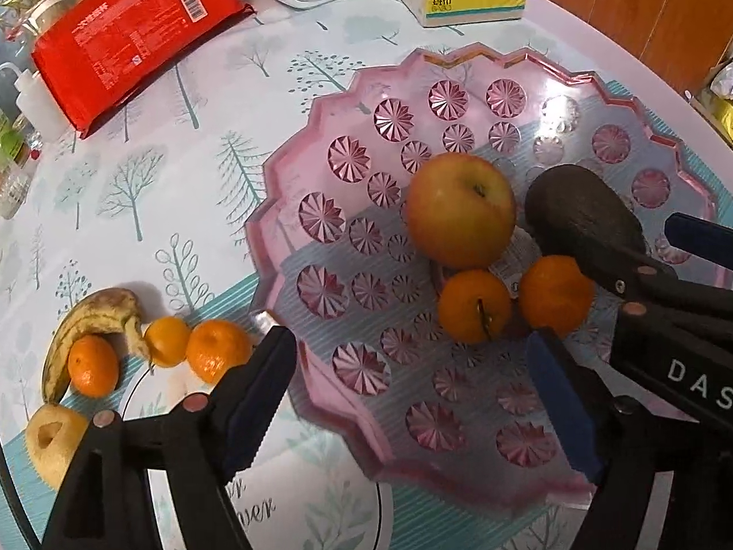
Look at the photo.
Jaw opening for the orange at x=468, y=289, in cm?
3.8 centimeters
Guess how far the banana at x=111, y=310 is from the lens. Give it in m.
Maybe 0.173 meters.
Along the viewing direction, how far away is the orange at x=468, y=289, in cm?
It's 17.3 centimeters away.
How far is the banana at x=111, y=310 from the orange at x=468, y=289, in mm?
Somewhere around 232 millimeters.
